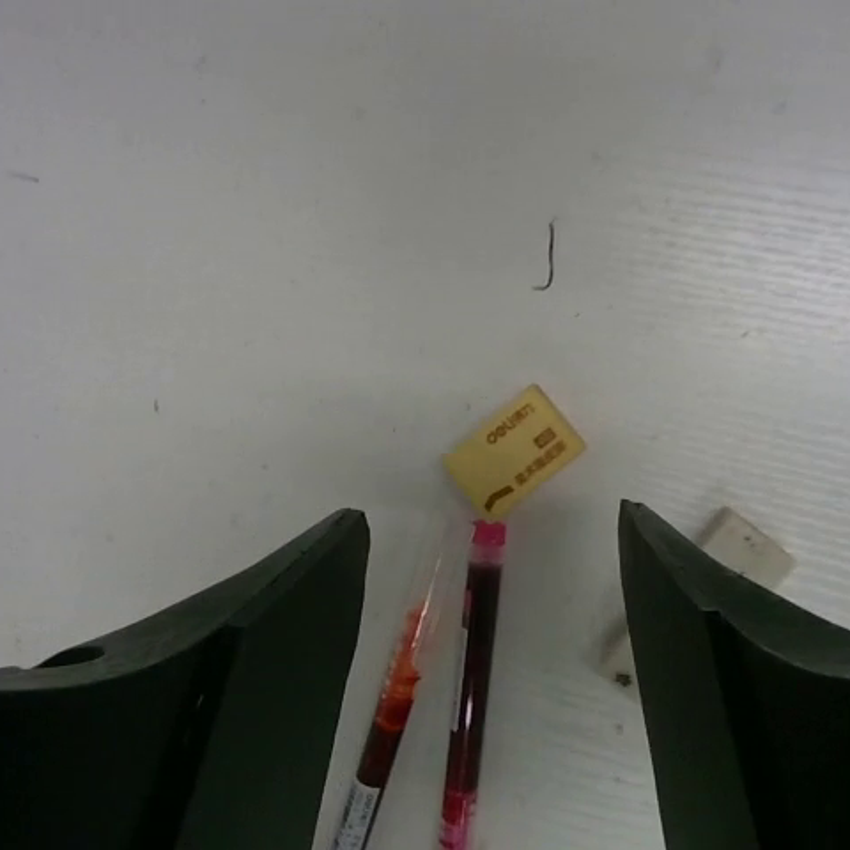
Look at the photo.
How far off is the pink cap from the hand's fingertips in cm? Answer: 4.4 cm
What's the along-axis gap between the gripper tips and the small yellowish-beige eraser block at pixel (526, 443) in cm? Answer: 3.4 cm
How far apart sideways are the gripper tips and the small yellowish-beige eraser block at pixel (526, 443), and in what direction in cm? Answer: Right by 0.8 cm
